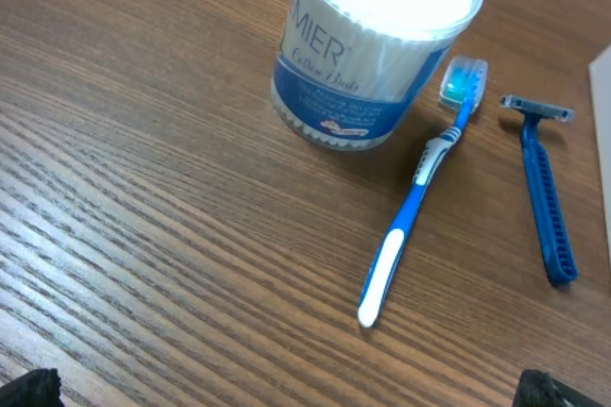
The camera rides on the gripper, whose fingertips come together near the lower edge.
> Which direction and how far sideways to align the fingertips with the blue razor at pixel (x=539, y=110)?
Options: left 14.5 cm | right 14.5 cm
right 14.5 cm
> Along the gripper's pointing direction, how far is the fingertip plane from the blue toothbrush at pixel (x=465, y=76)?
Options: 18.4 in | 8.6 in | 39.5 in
8.6 in
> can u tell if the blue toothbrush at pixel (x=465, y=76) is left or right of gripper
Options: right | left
right
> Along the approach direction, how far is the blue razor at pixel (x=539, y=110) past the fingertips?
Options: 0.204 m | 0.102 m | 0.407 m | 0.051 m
0.204 m
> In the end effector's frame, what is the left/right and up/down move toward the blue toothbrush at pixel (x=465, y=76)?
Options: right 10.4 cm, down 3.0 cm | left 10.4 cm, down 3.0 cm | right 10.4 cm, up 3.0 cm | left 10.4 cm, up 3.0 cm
right 10.4 cm, up 3.0 cm
